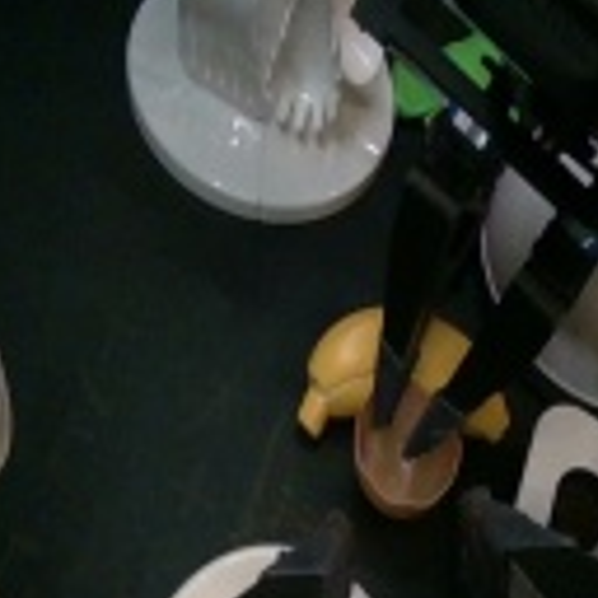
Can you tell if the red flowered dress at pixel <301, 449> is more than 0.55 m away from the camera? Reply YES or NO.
This image doesn't seem to have a red flowered dress in it.
I'd like the distance from the camera to the spot at pixel <329, 7>. Report lengths in meters.
Roughly 0.314 m
how far the spot at pixel <343, 123> from the white figurine at pixel <263, 30>
Report lengths in meters.
Roughly 0.061 m
For this image, determine the depth of the spot at pixel <268, 161>. Report lengths in meters.
Roughly 0.349 m
